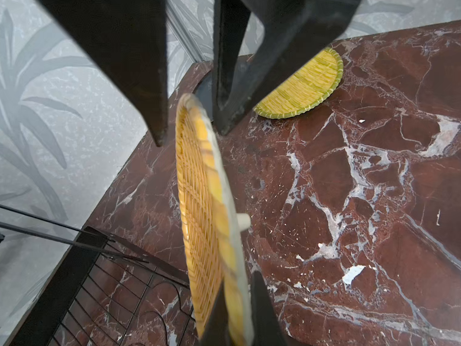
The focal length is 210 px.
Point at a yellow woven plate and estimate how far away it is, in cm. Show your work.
Pixel: (307, 88)
Opposite edges: (270, 118), (341, 59)
Apparent span = √((341 − 270)² + (118 − 59)²) = 92 px
Physical span ≈ 15.7 cm
Depth = focal length × physical span / apparent span = 210 × 15.7 / 92 = 35.8 cm
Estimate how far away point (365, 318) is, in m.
0.204
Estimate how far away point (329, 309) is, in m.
0.219
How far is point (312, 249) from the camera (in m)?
0.254
